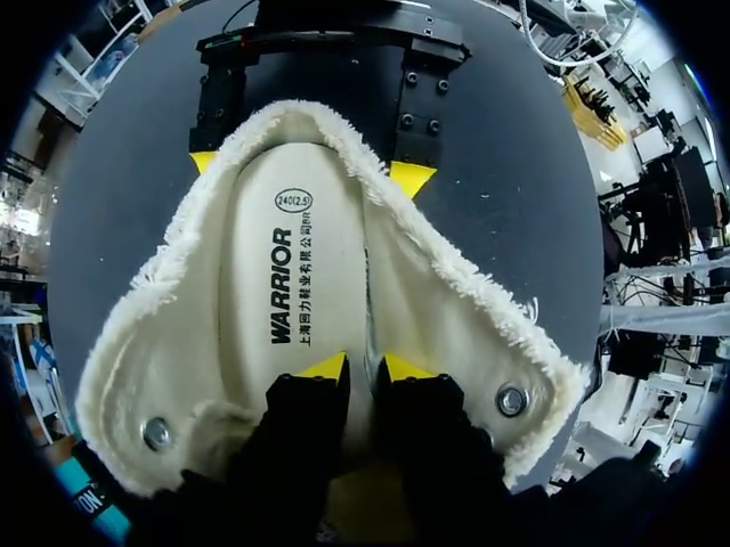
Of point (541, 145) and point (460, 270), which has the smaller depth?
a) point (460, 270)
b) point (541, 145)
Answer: a) point (460, 270)
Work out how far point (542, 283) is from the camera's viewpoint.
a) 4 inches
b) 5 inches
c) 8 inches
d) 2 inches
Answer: b) 5 inches
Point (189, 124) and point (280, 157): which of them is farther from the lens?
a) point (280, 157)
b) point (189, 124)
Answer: b) point (189, 124)
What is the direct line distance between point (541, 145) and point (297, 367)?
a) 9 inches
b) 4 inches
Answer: a) 9 inches
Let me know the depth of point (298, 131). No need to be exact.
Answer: 4 inches.
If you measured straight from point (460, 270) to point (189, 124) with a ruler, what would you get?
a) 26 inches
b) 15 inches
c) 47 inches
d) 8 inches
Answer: d) 8 inches
